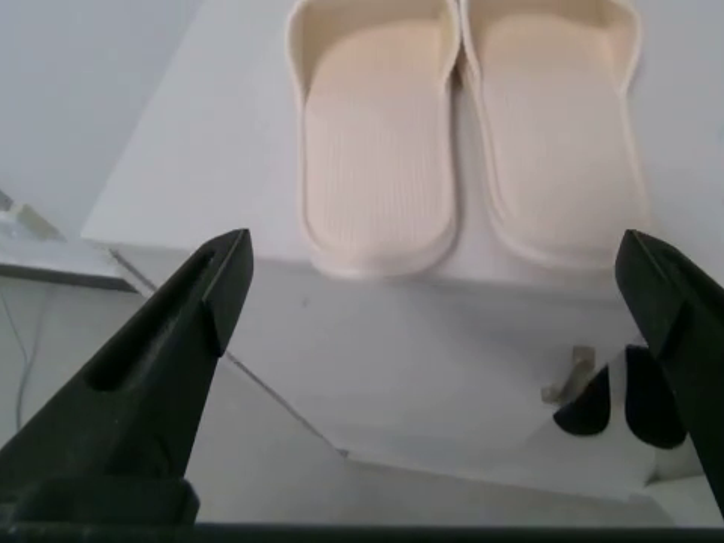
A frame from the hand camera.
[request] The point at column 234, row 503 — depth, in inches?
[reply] ~34.1 inches
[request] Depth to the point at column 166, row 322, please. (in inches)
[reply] ~3.7 inches
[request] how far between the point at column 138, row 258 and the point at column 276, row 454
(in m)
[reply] ~0.698 meters
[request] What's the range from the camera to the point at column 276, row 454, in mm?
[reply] ~885 millimeters
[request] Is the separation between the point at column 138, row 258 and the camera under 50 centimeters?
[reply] yep
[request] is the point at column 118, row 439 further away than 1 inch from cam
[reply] yep
